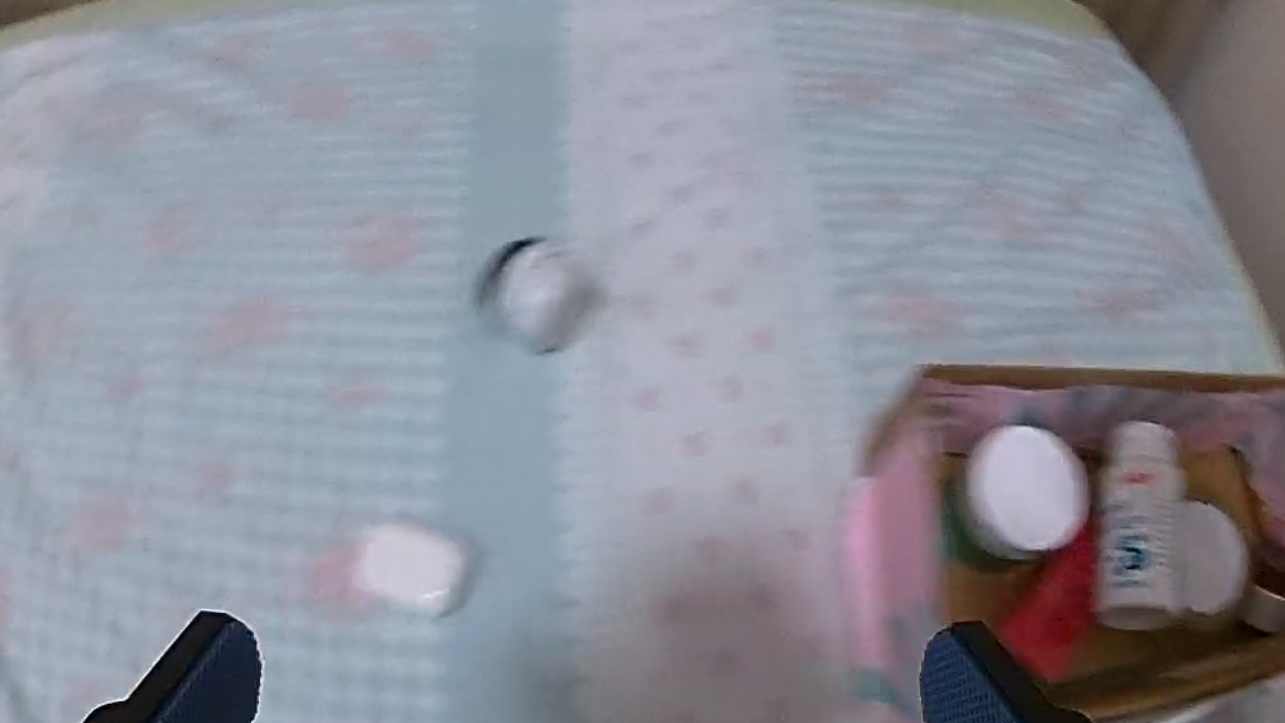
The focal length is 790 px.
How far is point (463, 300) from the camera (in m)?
0.522
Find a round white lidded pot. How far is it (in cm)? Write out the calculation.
Position in the image: (537, 295)
Endpoints: (492, 255), (577, 332)
Apparent span = sqrt((577 - 492)^2 + (332 - 255)^2) = 115 px
Physical span: about 7.2 cm
Distance = focal length * physical span / apparent span = 790 * 7.2 / 115 = 49.5 cm
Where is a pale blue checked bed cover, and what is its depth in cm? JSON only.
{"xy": [287, 410], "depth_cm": 47.9}
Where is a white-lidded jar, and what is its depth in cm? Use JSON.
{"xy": [1024, 490], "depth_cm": 37.7}
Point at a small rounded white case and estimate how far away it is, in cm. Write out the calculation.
Position in the image: (409, 571)
Endpoints: (398, 609), (425, 526)
Apparent span = sqrt((425 - 398)^2 + (609 - 526)^2) = 87 px
Physical span: about 5.0 cm
Distance = focal length * physical span / apparent span = 790 * 5.0 / 87 = 45.4 cm
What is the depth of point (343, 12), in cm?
63.9
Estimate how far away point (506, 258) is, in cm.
48.5
